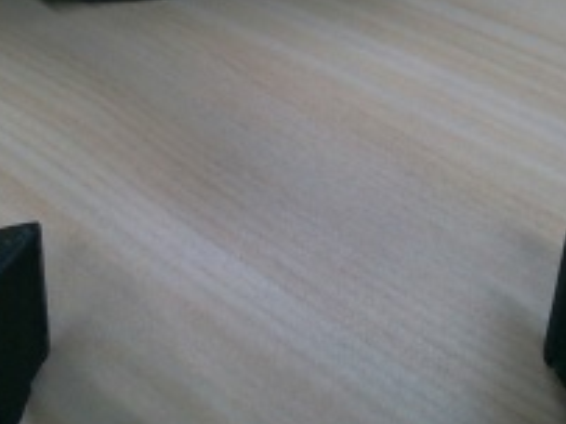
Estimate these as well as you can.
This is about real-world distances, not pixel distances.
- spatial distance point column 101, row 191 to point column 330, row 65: 5.6 centimetres
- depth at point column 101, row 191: 11.6 centimetres
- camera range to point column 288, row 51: 13.4 centimetres
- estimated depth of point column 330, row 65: 13.3 centimetres
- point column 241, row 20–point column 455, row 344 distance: 8.3 centimetres
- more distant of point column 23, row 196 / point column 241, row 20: point column 241, row 20
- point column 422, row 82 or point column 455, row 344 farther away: point column 422, row 82
